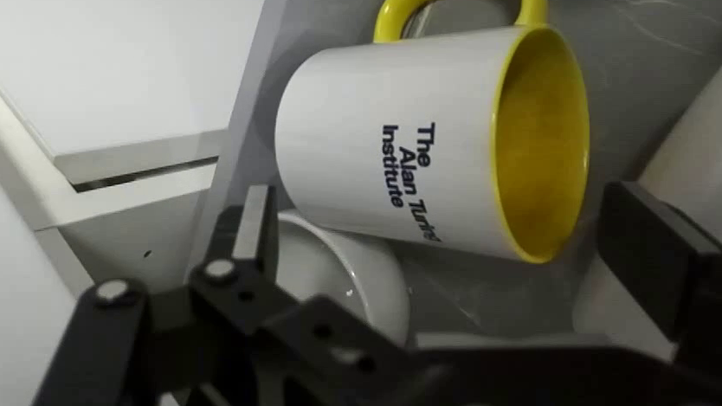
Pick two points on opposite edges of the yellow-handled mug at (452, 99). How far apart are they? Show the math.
Physical size: about 11.6 cm
Endpoints: (295, 73), (587, 122)
Size in the image = sqrt((587 - 295)^2 + (122 - 73)^2) = 296 px
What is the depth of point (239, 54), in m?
0.429
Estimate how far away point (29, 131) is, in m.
0.278
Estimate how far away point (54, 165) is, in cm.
26.7
